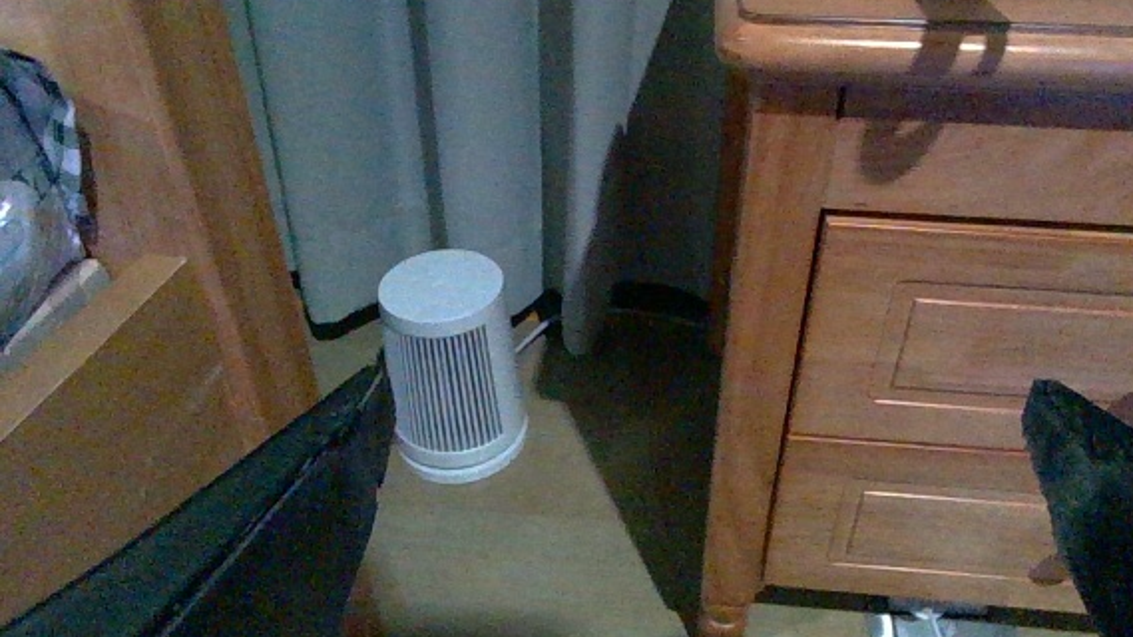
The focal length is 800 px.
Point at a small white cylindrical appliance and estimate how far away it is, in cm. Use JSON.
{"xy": [453, 365], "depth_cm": 71.3}
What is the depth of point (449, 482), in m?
0.771
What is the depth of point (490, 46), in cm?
73.6
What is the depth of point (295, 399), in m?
0.433
